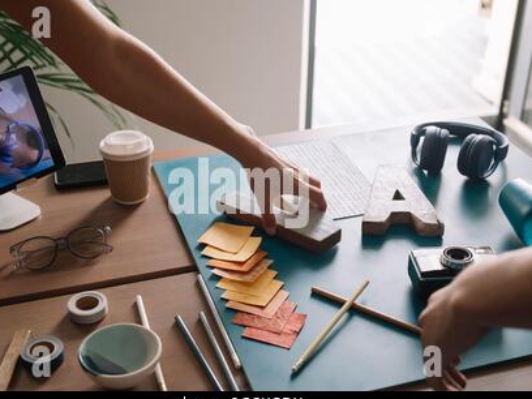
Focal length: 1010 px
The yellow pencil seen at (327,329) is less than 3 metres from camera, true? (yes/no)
yes
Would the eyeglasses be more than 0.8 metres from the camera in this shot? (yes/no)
yes
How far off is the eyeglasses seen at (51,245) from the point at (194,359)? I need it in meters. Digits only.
0.33
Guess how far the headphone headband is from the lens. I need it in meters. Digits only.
1.75
